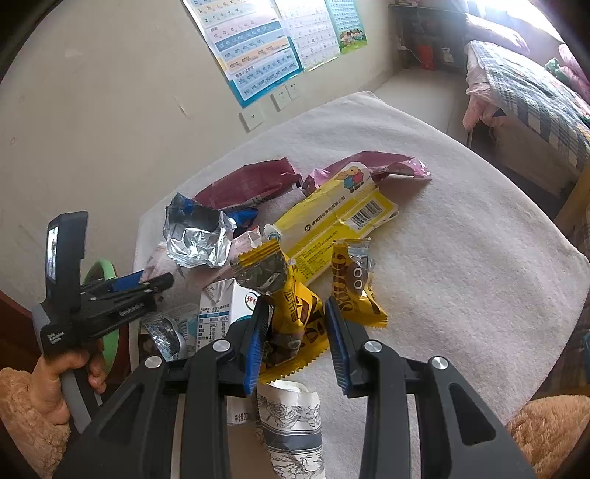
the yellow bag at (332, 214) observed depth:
19 cm.
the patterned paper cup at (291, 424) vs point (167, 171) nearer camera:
The patterned paper cup at (291, 424).
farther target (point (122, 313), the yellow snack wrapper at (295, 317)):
Point (122, 313).
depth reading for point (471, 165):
21 cm.
